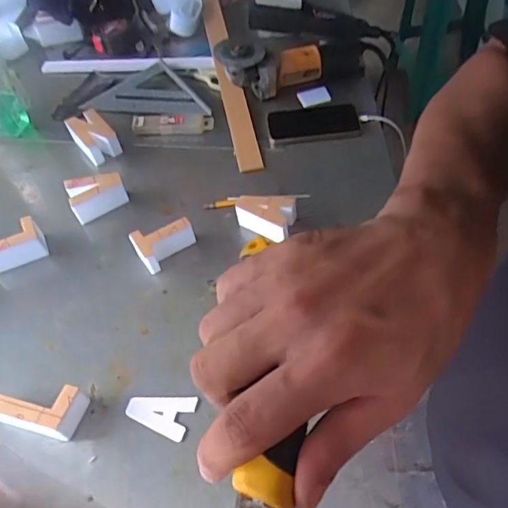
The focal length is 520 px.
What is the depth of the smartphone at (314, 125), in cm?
92.1
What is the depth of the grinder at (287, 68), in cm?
96.3
